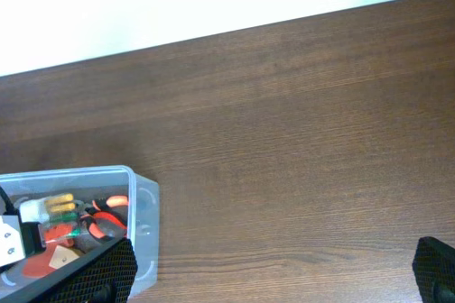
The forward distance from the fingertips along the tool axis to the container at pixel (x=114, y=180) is 32.4 cm.
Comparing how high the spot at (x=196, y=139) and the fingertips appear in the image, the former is higher.
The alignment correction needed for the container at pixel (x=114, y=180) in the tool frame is 25.1 cm to the left and 17.3 cm down.
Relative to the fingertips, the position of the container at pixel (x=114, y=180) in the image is higher.
